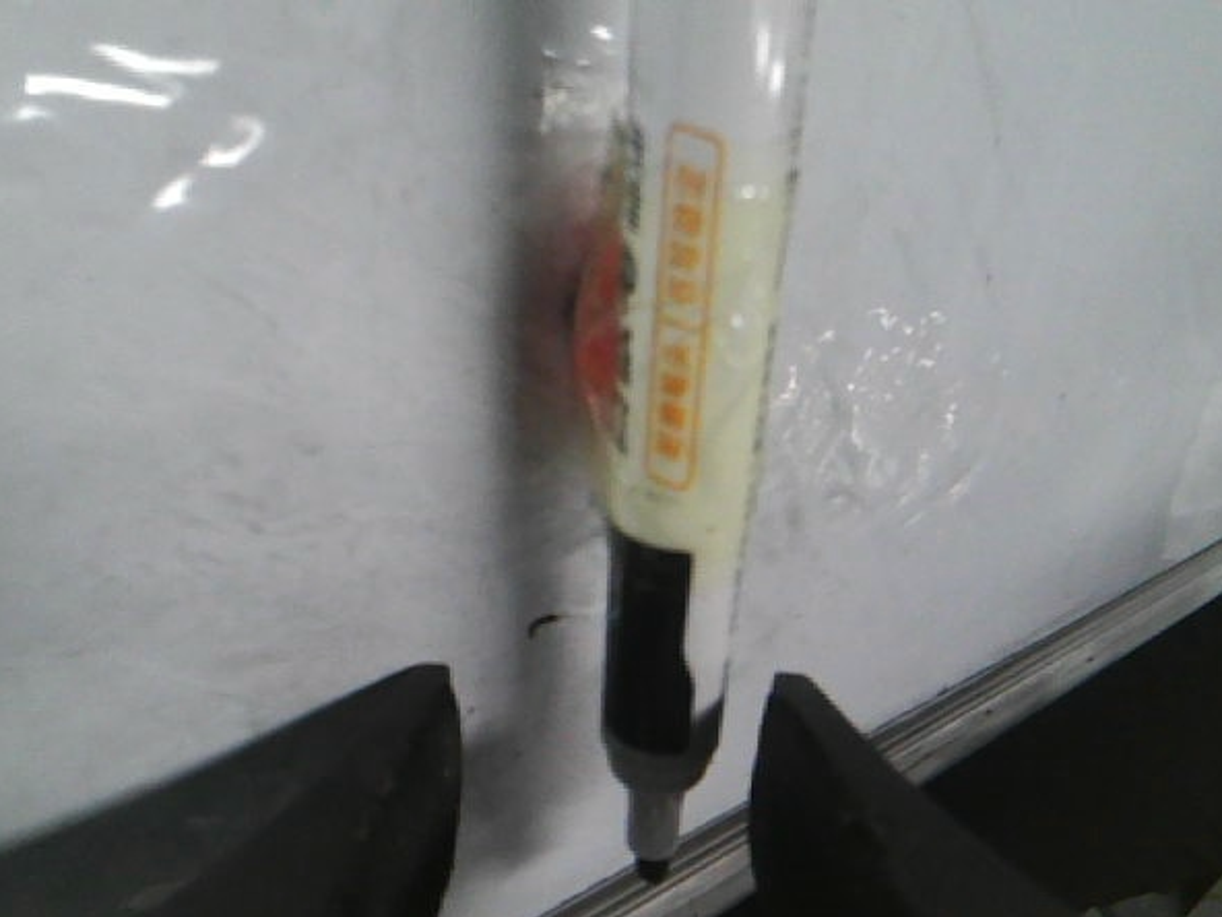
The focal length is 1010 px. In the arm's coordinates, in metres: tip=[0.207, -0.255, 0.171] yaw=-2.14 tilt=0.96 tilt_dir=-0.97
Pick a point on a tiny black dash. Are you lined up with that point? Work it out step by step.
Tiny black dash: at (545, 620)
Spot straight below the gripper: (604, 744)
Offset right in the image ≈ 0.000 m
Offset up in the image ≈ 0.020 m
Image right, in the arm's axes = (cos(yaw), sin(yaw)) = (cos(-2.14), sin(-2.14)) = (-0.539, -0.842)
Image up, in the arm's axes = (-sin(yaw), cos(yaw)) = (0.842, -0.539)
Move = offset right · image right + offset up · image up = 0.000 · (-0.539, -0.842) + 0.020 · (0.842, -0.539) = (0.017, -0.011) m
Goal = tip + move = (0.207, -0.255) + (0.017, -0.011) = (0.224, -0.266) m
Distance to move = √(0.017² + (-0.011)²) = 0.02025 m
Lined up (within 0.02 m)? 0.02025 ≥ 0.02, so no
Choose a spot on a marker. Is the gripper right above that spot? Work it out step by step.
Marker: at (700, 310)
Spot straight below the gripper: (604, 744)
Offset right in the image ≈ -0.018 m (measured in the arm's xy plane; from this camera angle, the point appears right of the landing spot)
Offset up in the image ≈ 0.026 m
Image right, in the arm's axes = (cos(yaw), sin(yaw)) = (cos(-2.14), sin(-2.14)) = (-0.539, -0.842)
Image up, in the arm's axes = (-sin(yaw), cos(yaw)) = (0.842, -0.539)
Move = offset right · image right + offset up · image up = -0.018 · (-0.539, -0.842) + 0.026 · (0.842, -0.539) = (0.032, 0.001) m
Goal = tip + move = (0.207, -0.255) + (0.032, 0.001) = (0.239, -0.254) m
Distance to move = √(0.032² + 0.001²) = 0.032 m
Lined up (within 0.02 m)? 0.032 ≥ 0.02, so no
